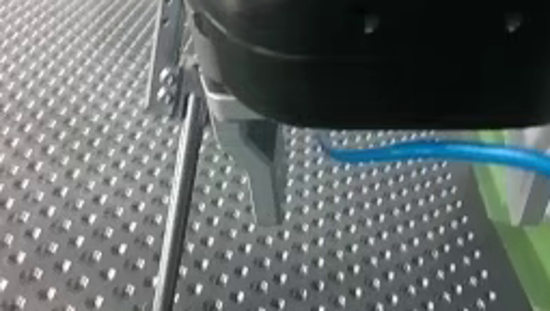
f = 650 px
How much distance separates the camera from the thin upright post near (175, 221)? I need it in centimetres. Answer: 25.8
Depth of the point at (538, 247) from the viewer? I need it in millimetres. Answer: 415
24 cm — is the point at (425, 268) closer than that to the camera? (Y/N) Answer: N
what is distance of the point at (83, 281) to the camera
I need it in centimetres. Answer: 30.2
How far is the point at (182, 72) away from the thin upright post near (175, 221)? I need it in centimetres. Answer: 6.2
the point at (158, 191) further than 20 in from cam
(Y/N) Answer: N
